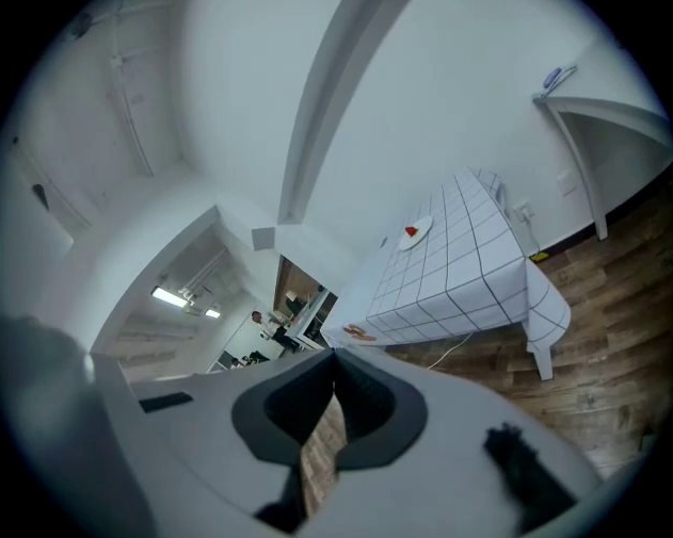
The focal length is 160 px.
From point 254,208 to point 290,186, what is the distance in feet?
1.544

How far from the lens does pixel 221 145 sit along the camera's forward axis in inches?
34.55

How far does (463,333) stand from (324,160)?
1.012m

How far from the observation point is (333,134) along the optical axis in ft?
2.279

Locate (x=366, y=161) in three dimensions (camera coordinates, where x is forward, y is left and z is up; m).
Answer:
(0.733, -0.154, 0.555)

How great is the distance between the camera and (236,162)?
954 millimetres

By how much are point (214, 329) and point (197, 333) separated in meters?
0.559

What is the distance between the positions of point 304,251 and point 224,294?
173.12 inches

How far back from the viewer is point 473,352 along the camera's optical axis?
676 millimetres

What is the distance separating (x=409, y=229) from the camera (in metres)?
0.525

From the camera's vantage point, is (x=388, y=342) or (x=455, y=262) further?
(x=388, y=342)

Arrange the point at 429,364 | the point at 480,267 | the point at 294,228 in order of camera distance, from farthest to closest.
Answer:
the point at 294,228, the point at 429,364, the point at 480,267

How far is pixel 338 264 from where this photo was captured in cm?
135.8

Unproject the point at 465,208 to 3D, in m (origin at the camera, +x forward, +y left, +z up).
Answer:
(0.326, -0.323, 0.151)

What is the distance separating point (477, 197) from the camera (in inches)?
11.82

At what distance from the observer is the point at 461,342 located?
0.781 m

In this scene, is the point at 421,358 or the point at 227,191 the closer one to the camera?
the point at 421,358

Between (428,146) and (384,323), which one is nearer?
(384,323)

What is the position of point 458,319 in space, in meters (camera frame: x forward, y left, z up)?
(0.273, -0.244, -0.101)

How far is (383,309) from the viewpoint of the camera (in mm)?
398

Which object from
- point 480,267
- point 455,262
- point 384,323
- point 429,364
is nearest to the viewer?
point 480,267

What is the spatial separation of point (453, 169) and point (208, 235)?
3.634 m

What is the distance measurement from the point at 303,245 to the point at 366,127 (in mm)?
955
